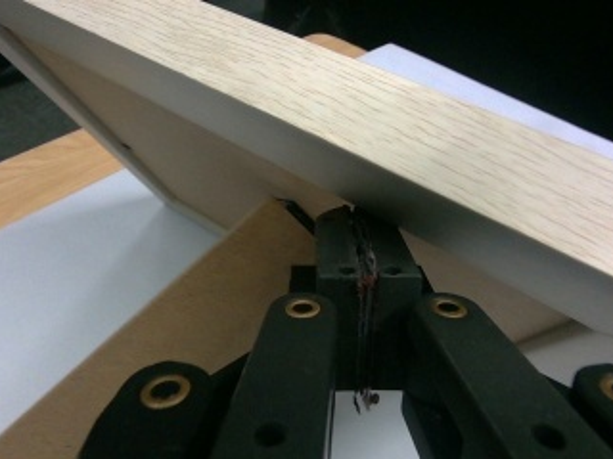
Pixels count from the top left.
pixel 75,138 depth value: 38.0 cm
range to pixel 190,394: 5.8 cm
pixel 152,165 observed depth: 25.6 cm
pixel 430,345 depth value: 6.6 cm
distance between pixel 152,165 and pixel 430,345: 23.0 cm
